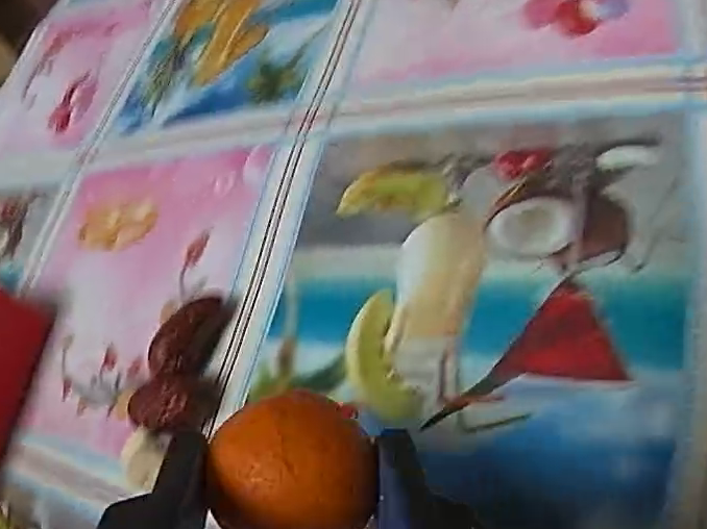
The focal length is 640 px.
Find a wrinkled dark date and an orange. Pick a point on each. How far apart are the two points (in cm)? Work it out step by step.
Wrinkled dark date: at (186, 337), depth ≈ 20.5 cm
Orange: at (290, 464), depth ≈ 10.7 cm
Difference in the image plane ≈ 3.6 cm
Depth difference = 20.5 - 10.7 = 9.8 cm
Total distance = √(difference in the image plane² + depth difference²) = √(3.6² + 9.8²) = 10.4 cm
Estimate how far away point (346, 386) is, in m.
0.177
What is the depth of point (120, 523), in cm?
9.1
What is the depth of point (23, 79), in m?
0.422
